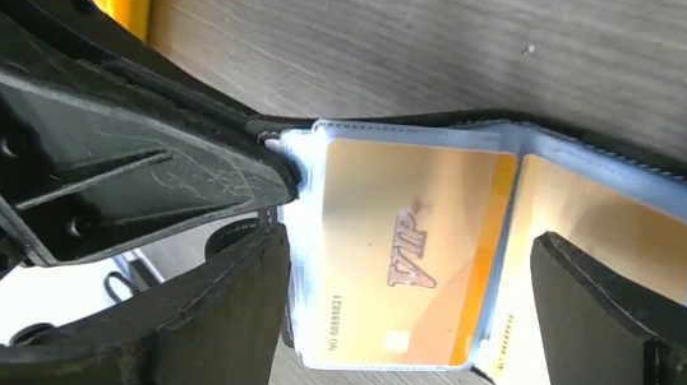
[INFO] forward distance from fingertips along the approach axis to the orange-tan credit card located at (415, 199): 1.3 centimeters
